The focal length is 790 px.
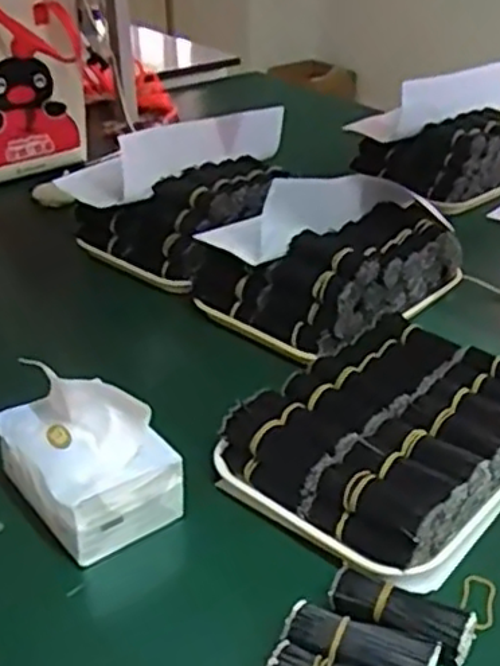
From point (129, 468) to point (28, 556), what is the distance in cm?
10.3

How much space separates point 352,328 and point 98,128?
1026 mm

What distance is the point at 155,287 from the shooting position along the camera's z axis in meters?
1.011

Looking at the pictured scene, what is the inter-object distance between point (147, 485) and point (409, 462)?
8.28 inches

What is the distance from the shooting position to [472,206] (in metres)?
1.202

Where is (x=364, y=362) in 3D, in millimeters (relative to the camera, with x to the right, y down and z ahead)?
(113, 29, 762)

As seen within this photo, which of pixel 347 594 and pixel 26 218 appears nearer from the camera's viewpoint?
pixel 347 594

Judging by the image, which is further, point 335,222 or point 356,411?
point 335,222

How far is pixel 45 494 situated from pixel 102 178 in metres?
0.553

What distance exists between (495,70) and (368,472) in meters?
0.875

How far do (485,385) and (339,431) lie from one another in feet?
0.533

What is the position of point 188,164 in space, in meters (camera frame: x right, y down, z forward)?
(-0.078, -0.220, 1.055)

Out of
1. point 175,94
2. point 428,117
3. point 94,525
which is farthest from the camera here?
point 175,94

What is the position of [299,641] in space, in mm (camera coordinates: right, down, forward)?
(33, 206, 521)

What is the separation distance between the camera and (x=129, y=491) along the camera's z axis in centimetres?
60.8

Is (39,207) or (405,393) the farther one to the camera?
(39,207)

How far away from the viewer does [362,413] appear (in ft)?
2.236

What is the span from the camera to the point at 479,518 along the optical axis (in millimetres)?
631

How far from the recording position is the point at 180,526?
657 millimetres

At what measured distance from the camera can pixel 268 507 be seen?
64.8cm

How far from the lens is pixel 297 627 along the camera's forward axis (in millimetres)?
528

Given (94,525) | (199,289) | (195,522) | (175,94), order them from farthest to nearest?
1. (175,94)
2. (199,289)
3. (195,522)
4. (94,525)

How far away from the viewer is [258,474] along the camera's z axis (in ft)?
2.169
